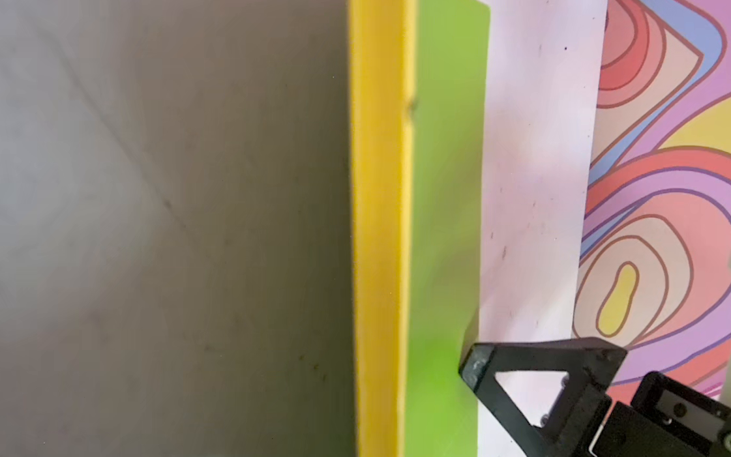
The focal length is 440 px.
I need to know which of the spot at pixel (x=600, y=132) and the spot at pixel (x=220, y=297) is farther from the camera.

The spot at pixel (x=600, y=132).

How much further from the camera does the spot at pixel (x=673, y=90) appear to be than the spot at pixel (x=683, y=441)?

Approx. 33.4 cm.

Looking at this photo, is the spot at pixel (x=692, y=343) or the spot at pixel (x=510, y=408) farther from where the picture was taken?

The spot at pixel (x=692, y=343).

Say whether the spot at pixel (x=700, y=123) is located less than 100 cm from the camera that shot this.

Yes.

